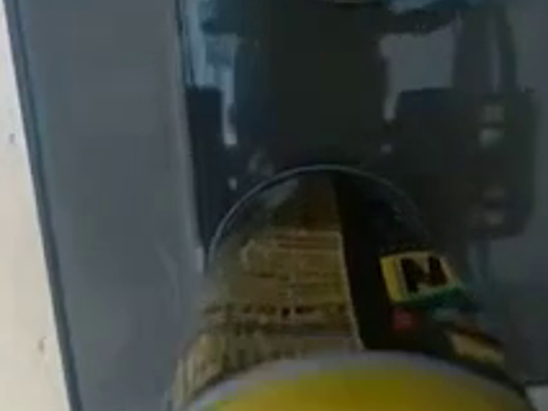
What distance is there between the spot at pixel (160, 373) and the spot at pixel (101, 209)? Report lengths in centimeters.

4.1

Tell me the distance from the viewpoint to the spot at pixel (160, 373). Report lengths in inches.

7.5

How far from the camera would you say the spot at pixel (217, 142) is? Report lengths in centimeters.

17.8

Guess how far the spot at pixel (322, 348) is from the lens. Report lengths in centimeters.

8.4

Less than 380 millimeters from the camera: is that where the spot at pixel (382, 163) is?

yes

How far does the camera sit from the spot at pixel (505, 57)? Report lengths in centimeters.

17.5

